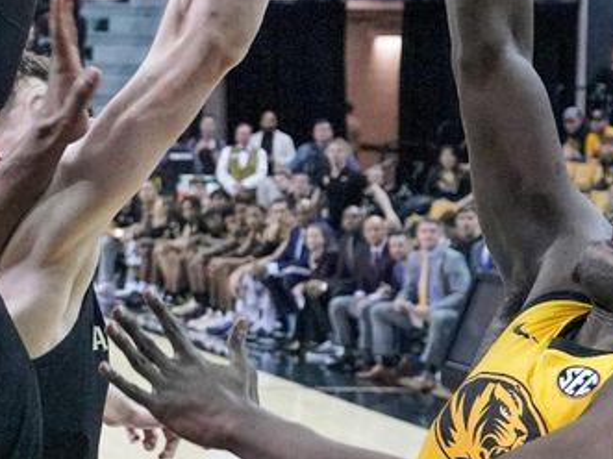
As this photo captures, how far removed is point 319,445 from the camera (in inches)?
89.8

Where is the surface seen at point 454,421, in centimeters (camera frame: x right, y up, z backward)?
(23, -30, -273)

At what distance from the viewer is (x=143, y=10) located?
19.0 meters

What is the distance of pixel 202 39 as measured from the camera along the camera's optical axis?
10.2ft

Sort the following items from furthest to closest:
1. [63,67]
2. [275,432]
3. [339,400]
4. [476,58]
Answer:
1. [339,400]
2. [476,58]
3. [63,67]
4. [275,432]

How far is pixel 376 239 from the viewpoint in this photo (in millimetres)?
11889

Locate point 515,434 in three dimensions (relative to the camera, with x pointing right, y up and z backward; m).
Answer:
(0.31, -0.30, -2.58)

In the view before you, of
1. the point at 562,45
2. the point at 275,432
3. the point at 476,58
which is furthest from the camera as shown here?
the point at 562,45

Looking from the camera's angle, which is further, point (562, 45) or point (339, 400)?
point (562, 45)

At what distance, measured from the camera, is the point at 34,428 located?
8.53 feet

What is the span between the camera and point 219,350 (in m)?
12.5

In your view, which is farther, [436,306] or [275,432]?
[436,306]

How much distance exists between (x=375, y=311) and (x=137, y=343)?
9415 millimetres

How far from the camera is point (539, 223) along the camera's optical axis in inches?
122

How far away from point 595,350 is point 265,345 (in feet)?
33.7

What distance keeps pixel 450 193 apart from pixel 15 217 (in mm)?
11396

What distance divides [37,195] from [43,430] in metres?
0.38

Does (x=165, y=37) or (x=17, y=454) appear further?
(x=165, y=37)

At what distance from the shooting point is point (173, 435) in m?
2.80

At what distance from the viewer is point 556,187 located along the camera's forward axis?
3109 millimetres

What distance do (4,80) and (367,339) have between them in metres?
9.50

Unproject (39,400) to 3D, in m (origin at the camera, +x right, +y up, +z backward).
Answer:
(-0.41, -0.26, -2.71)

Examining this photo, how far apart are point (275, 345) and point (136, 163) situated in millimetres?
9863
